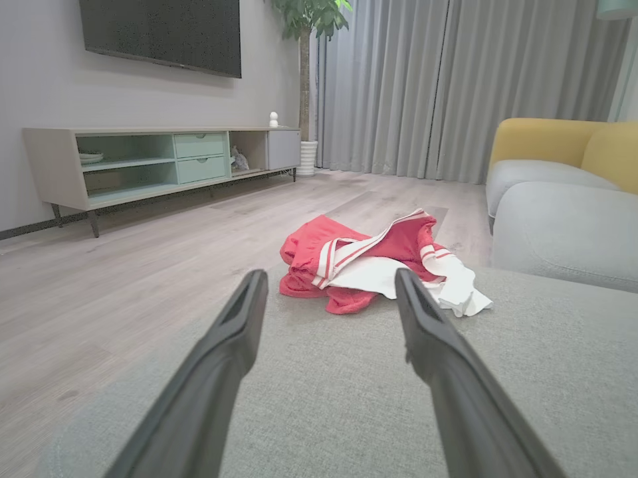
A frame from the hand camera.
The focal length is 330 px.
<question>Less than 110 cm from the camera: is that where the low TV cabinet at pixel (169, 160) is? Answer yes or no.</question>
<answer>no</answer>
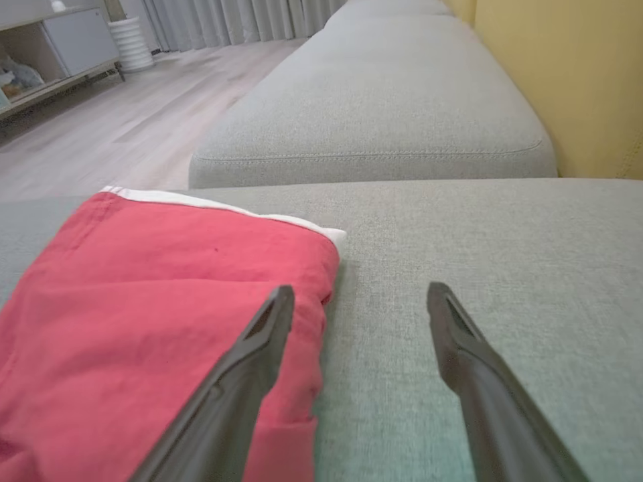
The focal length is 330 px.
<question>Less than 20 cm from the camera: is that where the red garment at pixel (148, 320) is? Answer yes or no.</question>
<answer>yes</answer>
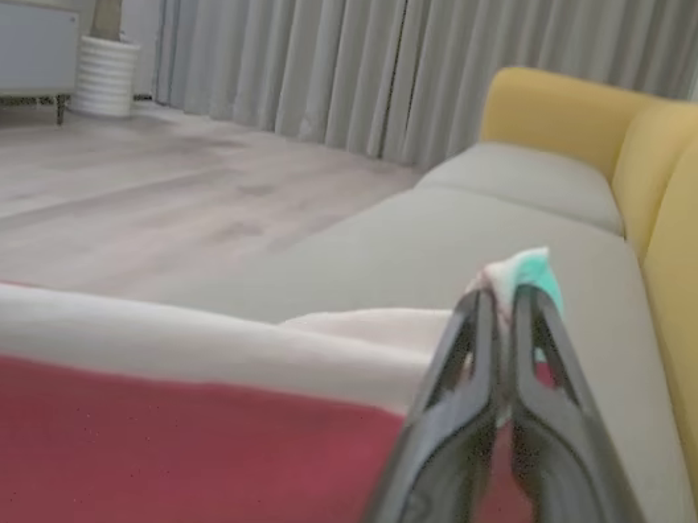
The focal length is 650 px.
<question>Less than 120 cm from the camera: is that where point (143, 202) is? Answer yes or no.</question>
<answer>no</answer>
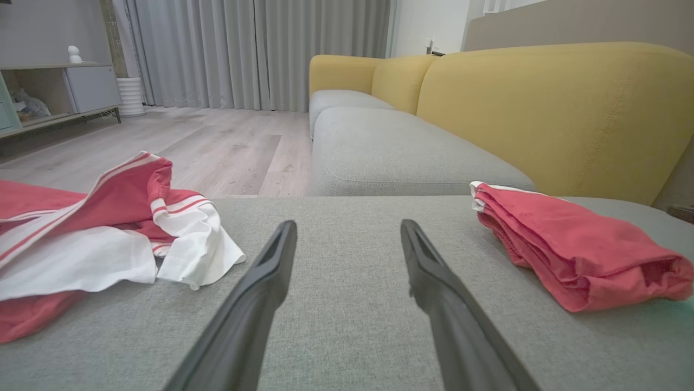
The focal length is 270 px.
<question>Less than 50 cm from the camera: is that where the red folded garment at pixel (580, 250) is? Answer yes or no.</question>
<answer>yes</answer>
